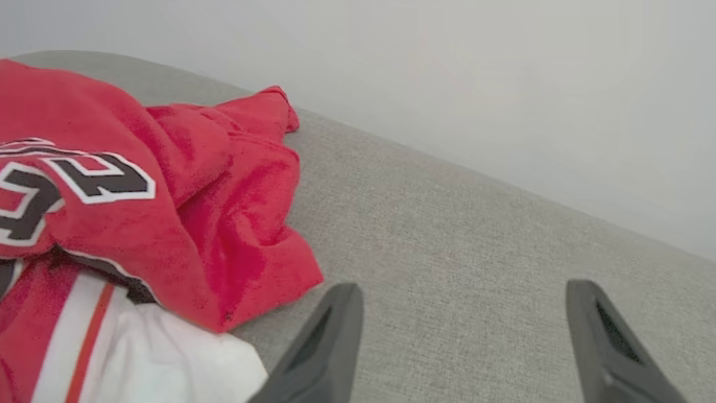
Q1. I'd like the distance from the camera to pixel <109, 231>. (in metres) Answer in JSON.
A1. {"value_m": 0.196}

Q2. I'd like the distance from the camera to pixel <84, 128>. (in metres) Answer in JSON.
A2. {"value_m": 0.226}

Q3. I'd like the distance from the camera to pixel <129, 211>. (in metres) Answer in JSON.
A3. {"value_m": 0.198}

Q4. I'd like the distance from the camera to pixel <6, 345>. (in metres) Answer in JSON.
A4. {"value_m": 0.186}

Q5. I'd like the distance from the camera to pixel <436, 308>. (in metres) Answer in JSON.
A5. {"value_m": 0.274}

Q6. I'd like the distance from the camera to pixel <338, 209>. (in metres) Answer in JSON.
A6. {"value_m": 0.337}

